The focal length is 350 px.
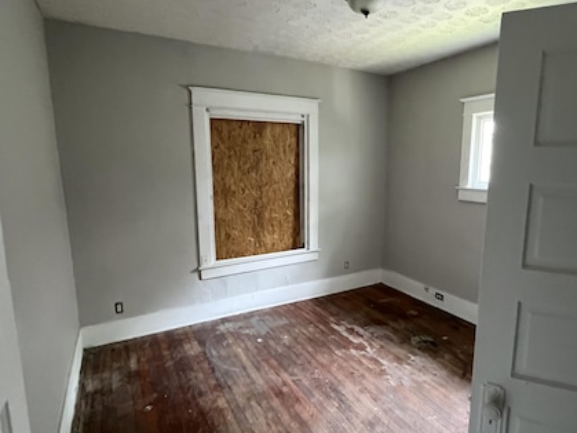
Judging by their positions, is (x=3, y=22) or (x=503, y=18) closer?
(x=503, y=18)

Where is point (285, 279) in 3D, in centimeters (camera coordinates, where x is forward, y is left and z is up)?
(374, -1, -68)

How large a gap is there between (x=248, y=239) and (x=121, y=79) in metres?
1.70

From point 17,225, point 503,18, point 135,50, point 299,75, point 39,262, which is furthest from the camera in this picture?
point 299,75

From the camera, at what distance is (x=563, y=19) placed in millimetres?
776

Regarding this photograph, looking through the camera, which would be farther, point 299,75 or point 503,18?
point 299,75

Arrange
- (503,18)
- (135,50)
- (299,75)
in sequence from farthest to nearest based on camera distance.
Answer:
(299,75)
(135,50)
(503,18)

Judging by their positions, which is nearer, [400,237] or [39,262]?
[39,262]

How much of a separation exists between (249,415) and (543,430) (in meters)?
1.67

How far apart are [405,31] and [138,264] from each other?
2858 mm

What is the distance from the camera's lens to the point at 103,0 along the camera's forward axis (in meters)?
2.29

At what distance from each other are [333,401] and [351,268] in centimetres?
203

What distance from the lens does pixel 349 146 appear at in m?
3.82

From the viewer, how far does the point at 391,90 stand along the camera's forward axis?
12.8ft

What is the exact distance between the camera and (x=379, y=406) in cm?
212

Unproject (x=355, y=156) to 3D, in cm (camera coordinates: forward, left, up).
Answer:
(388, -80, 68)

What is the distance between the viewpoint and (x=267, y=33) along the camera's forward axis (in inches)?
107

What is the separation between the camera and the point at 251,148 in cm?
341

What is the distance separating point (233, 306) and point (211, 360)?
794 mm

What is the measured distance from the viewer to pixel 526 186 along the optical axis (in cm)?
85

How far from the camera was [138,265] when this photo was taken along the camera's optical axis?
3.10 metres

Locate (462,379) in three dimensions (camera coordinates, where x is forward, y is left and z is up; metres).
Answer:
(2.31, -1.25, -1.16)

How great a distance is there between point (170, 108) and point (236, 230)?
4.02ft
